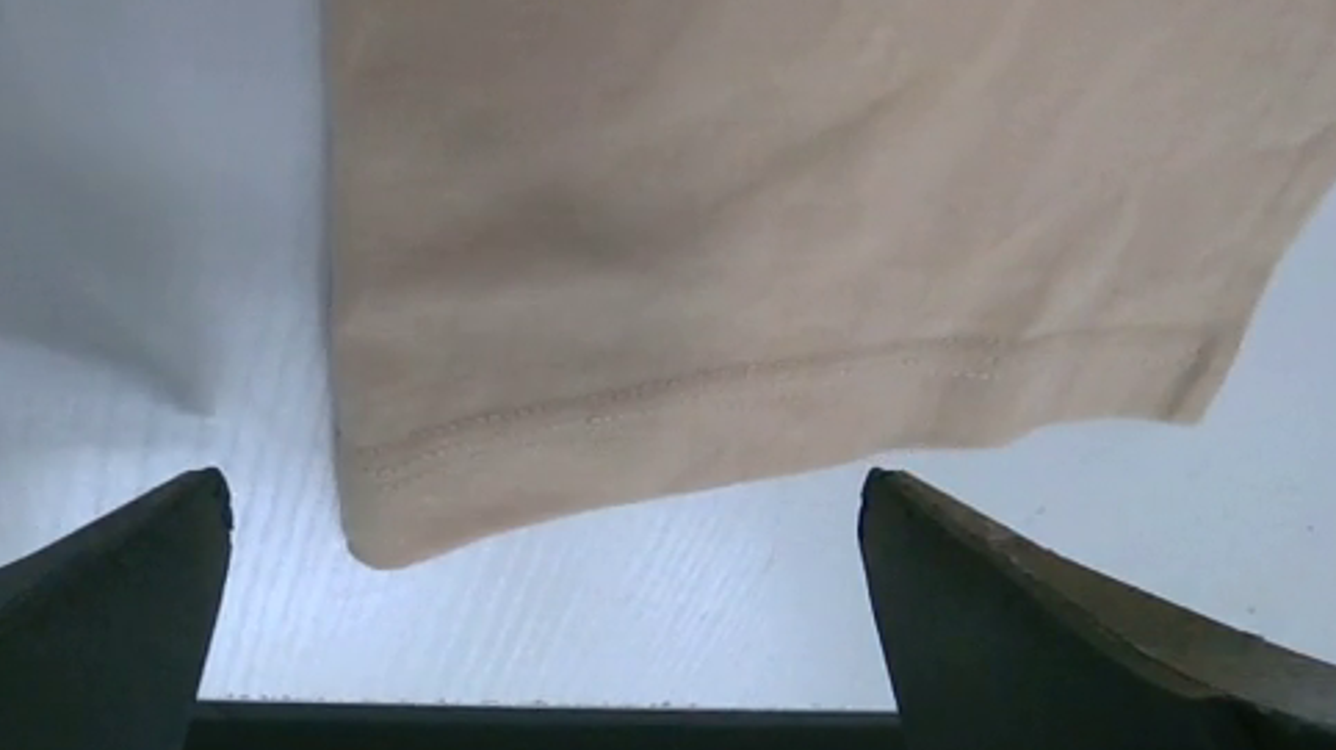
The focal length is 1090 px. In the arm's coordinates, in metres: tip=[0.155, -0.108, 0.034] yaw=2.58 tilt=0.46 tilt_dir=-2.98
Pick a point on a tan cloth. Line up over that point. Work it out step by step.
Tan cloth: at (845, 73)
Going straight down, the gripper lands at: (482, 392)
Offset right in the picture ≈ 0.056 m
Offset up in the picture ≈ 0.047 m
Picture right, in the arm's axes = (cos(yaw), sin(yaw)) = (cos(2.58), sin(2.58)) = (-0.846, 0.533)
Picture up, in the arm's axes = (-sin(yaw), cos(yaw)) = (-0.533, -0.846)
Move = offset right × picture right + offset up × picture up = 0.056 × (-0.846, 0.533) + 0.047 × (-0.533, -0.846) = (-0.072, -0.010) m
Target = tip + move = (0.155, -0.108) + (-0.072, -0.010) = (0.083, -0.118) m
Length of the move = √((-0.072)² + (-0.010)²) = 0.073 m
Lined up to begin with (within 0.02 m)? 0.073 ≥ 0.02, so no
